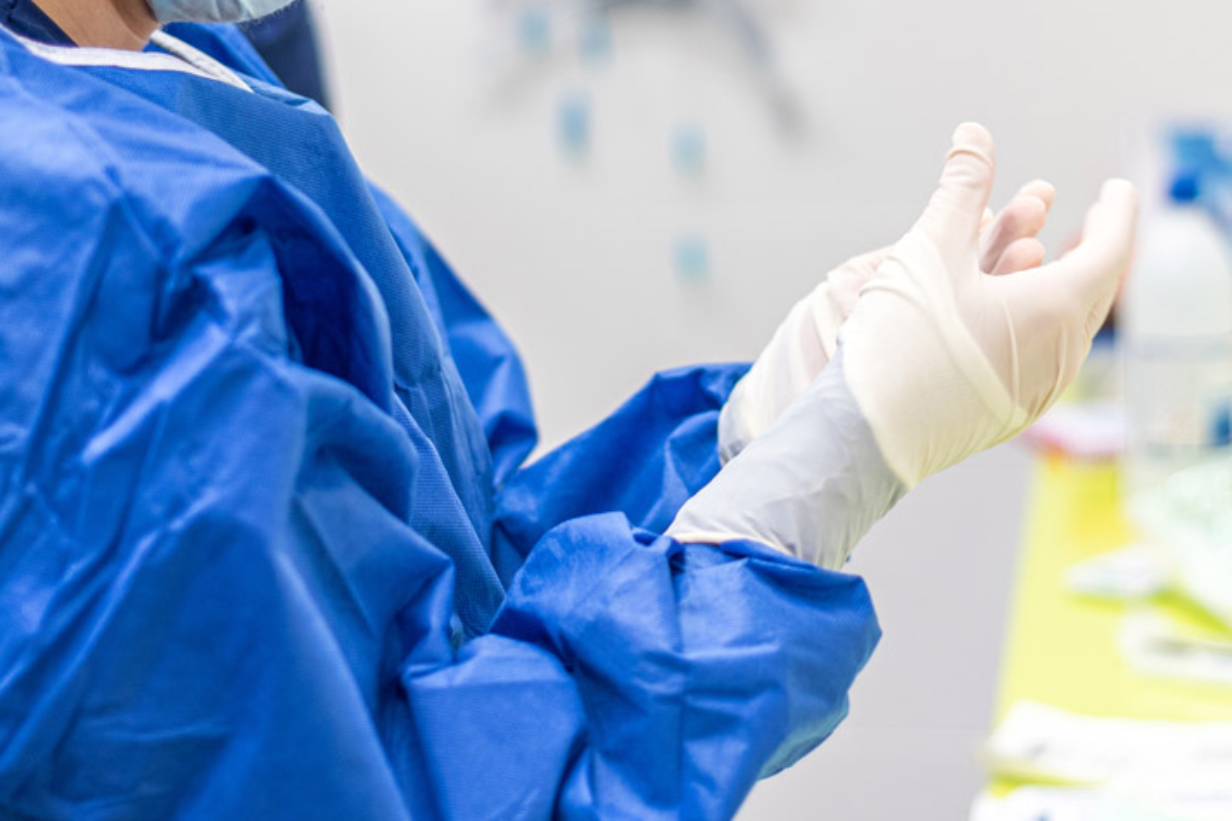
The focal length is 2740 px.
(1) Which lies at a shorter distance from the camera: the sterile packaging at pixel <1225, 756> or the clear plastic container at pixel <1179, 343>?
1. the sterile packaging
2. the clear plastic container
Solution: 1
(2) Estimate the camera's range to the white latex glove at pixel <921, 372>.
1. 0.22 metres
2. 0.47 metres
3. 0.10 metres
4. 1.02 metres
Solution: 4
(3) What is the Euclidean distance between the sterile packaging at pixel <1225, 756> and the clear plastic container at pixel <1179, 343>?
1. 0.32 metres
2. 0.15 metres
3. 0.22 metres
4. 0.45 metres
Solution: 4
